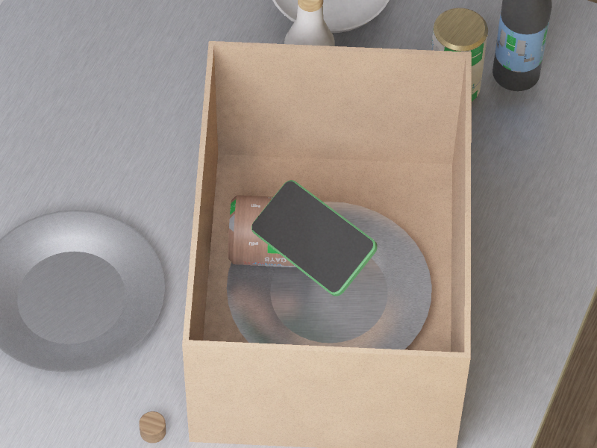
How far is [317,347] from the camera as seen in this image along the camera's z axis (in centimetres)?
220.2

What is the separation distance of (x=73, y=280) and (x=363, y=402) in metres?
0.414

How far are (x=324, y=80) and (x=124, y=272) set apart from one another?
0.327 metres

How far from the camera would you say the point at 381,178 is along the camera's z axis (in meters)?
2.581

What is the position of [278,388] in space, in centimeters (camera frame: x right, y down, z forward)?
(-2.1, 17.7, 227.1)

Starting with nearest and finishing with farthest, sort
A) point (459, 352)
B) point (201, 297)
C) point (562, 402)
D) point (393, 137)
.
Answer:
1. point (459, 352)
2. point (201, 297)
3. point (393, 137)
4. point (562, 402)

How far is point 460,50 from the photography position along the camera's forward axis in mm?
2544

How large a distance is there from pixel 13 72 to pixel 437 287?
610 millimetres

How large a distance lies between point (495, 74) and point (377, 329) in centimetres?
40.2

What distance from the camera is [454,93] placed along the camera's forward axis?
2.471 metres

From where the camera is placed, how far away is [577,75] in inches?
105.24

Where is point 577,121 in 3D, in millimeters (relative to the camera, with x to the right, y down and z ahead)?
(348, -128, 2634)

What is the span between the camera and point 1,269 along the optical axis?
2491 millimetres

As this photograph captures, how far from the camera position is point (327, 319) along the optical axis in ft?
8.094

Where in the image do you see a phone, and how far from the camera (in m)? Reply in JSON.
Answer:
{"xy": [314, 237], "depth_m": 2.375}

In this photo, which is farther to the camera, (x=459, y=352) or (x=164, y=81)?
(x=164, y=81)

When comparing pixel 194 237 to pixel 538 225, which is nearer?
pixel 194 237

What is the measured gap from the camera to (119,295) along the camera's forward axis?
2485 mm
